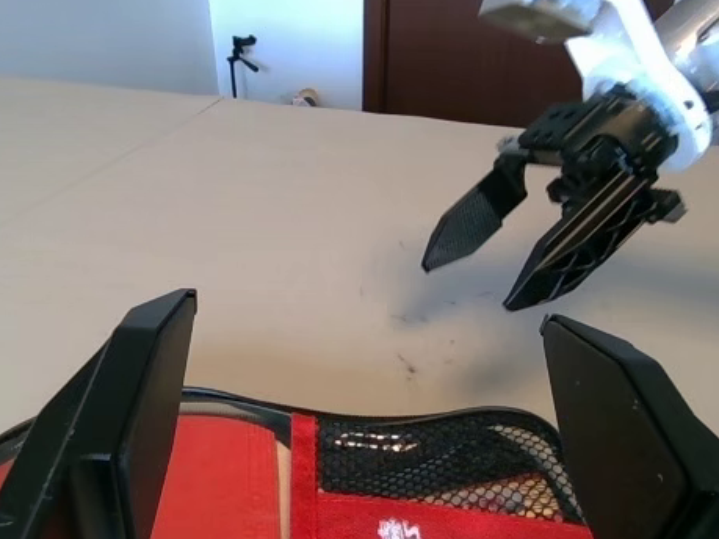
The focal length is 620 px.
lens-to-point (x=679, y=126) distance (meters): 0.29
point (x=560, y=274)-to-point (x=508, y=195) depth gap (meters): 0.05
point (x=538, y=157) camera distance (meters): 0.33
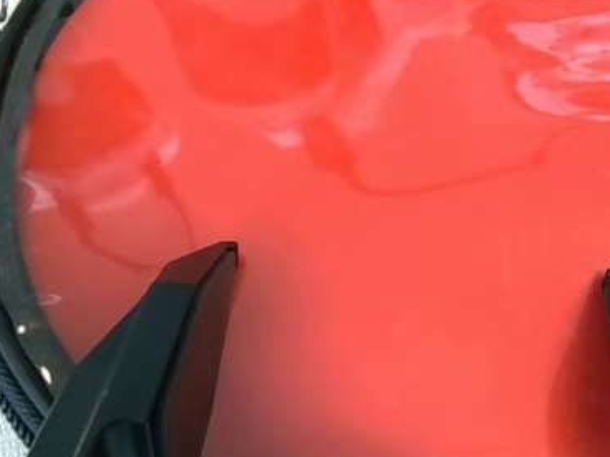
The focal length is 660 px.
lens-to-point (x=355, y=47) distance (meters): 0.16
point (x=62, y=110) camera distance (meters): 0.15
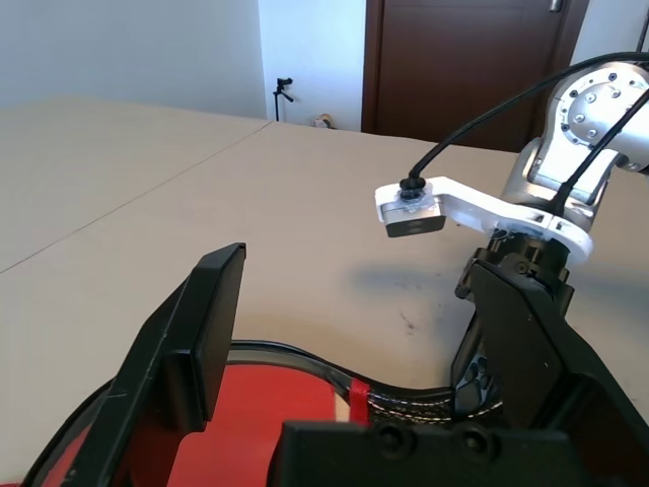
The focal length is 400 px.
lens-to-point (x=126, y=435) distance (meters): 0.06
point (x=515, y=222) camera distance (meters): 0.26
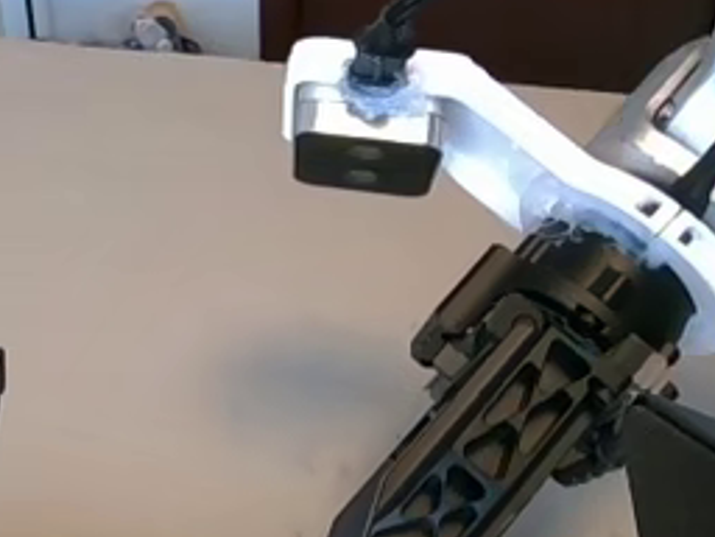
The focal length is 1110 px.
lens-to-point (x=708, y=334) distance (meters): 0.31
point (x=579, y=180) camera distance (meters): 0.31
